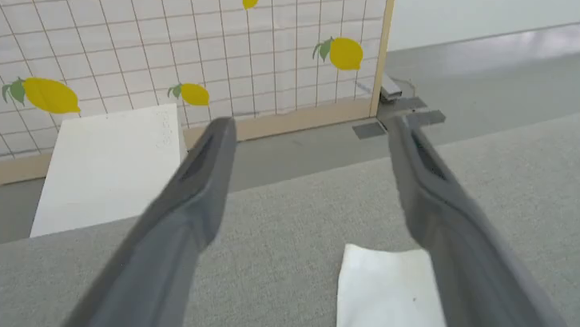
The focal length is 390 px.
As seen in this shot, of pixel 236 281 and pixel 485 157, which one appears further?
pixel 485 157

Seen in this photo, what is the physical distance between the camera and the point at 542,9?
1.135 metres

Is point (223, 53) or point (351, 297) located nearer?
point (351, 297)

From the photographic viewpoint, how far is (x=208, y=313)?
27.7 centimetres

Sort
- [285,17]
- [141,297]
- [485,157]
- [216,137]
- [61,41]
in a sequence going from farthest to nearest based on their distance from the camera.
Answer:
[285,17] > [61,41] > [485,157] > [216,137] > [141,297]

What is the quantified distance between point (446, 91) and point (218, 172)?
1.135 m

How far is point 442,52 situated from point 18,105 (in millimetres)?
1173

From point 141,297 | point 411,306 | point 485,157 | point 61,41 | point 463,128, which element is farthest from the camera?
point 463,128

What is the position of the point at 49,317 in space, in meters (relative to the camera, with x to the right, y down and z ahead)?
(-0.162, 0.103, 0.277)

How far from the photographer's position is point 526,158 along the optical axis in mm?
387

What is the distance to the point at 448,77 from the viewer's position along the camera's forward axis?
3.767 feet

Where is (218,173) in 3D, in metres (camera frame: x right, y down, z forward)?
(-0.016, 0.002, 0.091)

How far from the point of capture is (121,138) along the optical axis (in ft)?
2.412

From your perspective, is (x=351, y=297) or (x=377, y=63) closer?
(x=351, y=297)

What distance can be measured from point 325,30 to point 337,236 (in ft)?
1.874

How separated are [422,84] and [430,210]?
3.723 ft

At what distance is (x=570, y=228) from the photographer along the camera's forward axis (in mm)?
319

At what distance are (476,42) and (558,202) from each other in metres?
1.114

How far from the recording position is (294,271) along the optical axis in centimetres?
29.8

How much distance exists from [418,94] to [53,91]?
895 millimetres

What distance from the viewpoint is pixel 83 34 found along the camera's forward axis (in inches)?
25.65

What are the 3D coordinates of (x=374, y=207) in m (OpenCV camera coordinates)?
(0.073, 0.037, 0.343)

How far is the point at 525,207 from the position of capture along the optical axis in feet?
1.104
